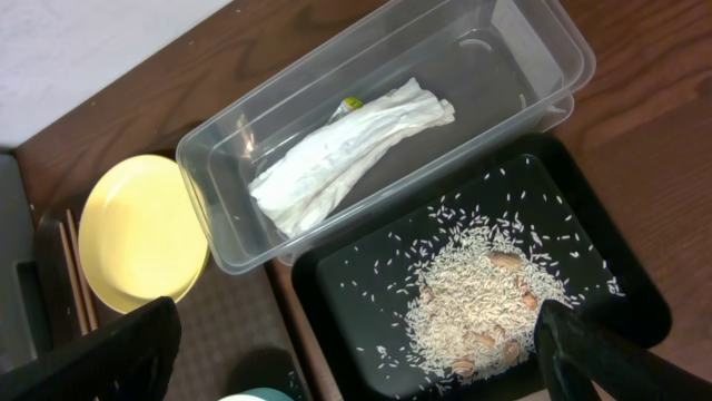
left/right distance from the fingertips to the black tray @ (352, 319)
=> left: 0.2 cm
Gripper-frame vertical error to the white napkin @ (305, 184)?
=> down: 6.1 cm
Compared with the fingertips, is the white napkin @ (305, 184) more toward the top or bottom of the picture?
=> top
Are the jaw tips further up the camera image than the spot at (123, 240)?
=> no
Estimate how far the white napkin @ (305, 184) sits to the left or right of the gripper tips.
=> left: 4.8 cm
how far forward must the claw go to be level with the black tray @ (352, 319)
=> 21.0 cm
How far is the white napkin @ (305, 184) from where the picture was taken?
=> 34.9 cm
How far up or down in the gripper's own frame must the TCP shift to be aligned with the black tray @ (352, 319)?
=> down: 19.1 cm
